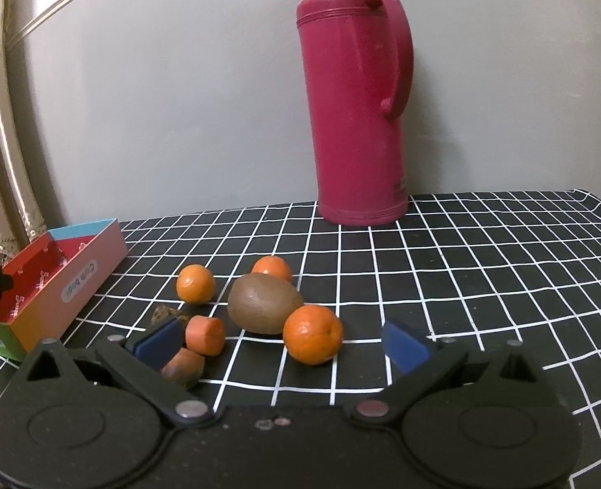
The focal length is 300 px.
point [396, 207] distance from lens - 395 millimeters
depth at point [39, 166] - 543 millimeters
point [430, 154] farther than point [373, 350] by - 246 millimeters
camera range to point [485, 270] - 277 millimeters
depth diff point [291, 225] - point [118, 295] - 112 millimeters
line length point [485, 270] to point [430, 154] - 256 millimeters
